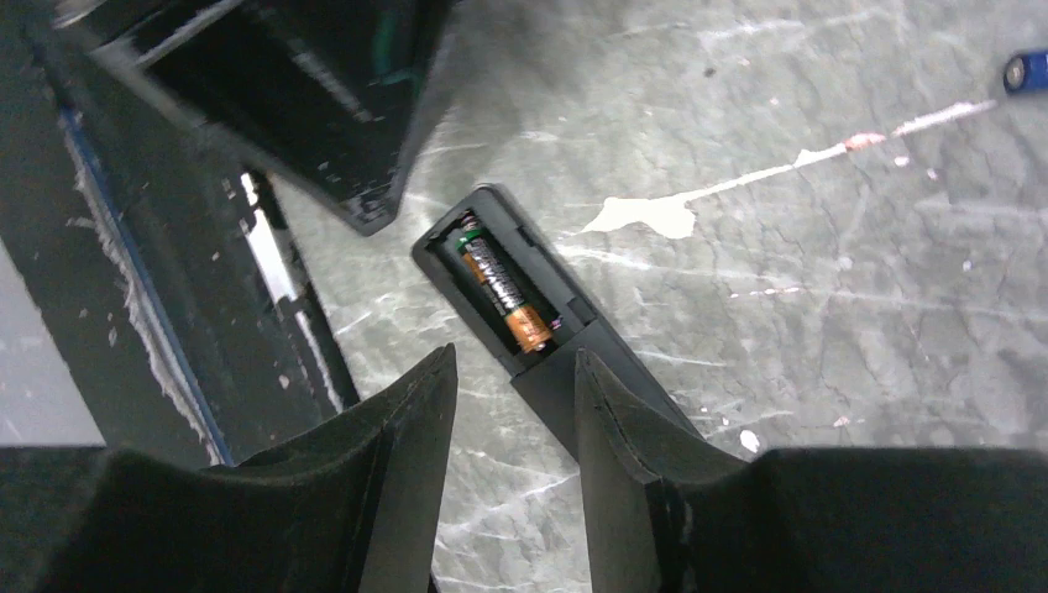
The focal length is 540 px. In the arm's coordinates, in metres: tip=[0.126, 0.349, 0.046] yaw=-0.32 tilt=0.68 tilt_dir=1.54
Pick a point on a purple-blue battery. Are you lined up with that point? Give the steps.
Purple-blue battery: pixel (1016, 83)
Spot straight below the gripper: (528, 341)
Gap right in the image ≈ 0.126 m
Gap up in the image ≈ 0.074 m
Image right, in the arm's axes = (cos(yaw), sin(yaw)) = (cos(-0.32), sin(-0.32)) = (0.949, -0.315)
Image up, in the arm's axes = (-sin(yaw), cos(yaw)) = (0.315, 0.949)
Move = gap right · image right + gap up · image up = 0.126 · (0.949, -0.315) + 0.074 · (0.315, 0.949) = (0.143, 0.031) m
Goal = tip + move = (0.126, 0.349) + (0.143, 0.031) = (0.269, 0.380) m
Length of the move = √(0.143² + 0.031²) = 0.146 m
Lined up (within 0.02 m)? 0.146 ≥ 0.02, so no
